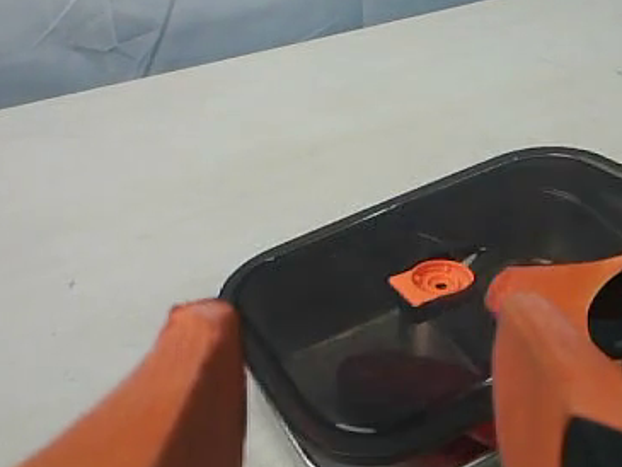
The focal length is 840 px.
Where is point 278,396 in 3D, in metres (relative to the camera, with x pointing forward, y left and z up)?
(0.373, 0.013, -0.069)

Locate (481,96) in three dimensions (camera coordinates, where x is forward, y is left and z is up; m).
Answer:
(0.676, -0.140, 0.112)

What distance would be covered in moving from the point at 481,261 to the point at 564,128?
22.2 cm

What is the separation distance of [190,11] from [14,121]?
0.631ft

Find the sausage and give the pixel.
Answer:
(397, 382)

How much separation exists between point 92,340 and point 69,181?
0.536 ft

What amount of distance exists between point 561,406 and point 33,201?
0.549 m

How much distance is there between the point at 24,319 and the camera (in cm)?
50.4

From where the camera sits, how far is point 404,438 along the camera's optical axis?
0.342 meters

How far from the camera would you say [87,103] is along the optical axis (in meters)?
0.696

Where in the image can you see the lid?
[331,312]

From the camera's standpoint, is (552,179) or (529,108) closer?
(552,179)

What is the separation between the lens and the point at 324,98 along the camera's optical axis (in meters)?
0.685

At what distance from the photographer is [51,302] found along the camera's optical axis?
0.514 m

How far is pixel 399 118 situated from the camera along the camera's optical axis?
25.74 inches

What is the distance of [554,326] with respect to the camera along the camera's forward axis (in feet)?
0.344

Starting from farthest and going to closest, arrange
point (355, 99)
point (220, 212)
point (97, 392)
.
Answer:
point (355, 99) > point (220, 212) > point (97, 392)

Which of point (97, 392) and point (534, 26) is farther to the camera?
point (534, 26)

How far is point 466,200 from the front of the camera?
18.64 inches
